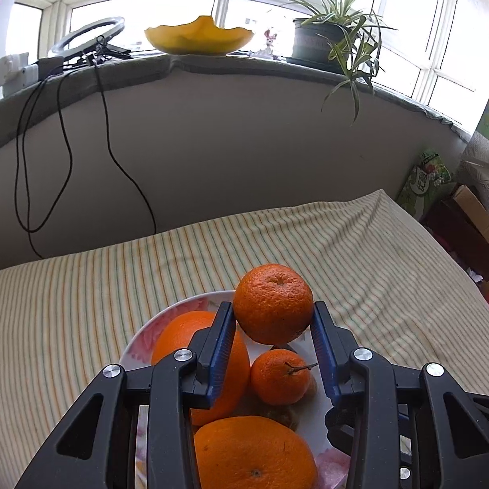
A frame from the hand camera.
[request] Could you tell me the width of the mandarin seen at (272, 297)?
[A] 7.1 centimeters
[B] 1.0 centimeters
[C] 3.7 centimeters
[D] 1.9 centimeters
[reply] C
[request] Farther one, the mandarin seen at (272, 297) or the flowered white bowl?
[A] the mandarin
[B] the flowered white bowl
[reply] B
[request] How long would a straight line from the potted plant seen at (341, 40) to the flowered white bowl seen at (134, 359) be?
[A] 28.4 centimeters
[B] 16.3 centimeters
[C] 49.4 centimeters
[D] 85.9 centimeters
[reply] C
[request] How far is the potted plant seen at (341, 40) from me, looking through this camera?
[A] 6.7 centimeters
[B] 28.9 centimeters
[C] 13.9 centimeters
[D] 3.2 centimeters
[reply] B
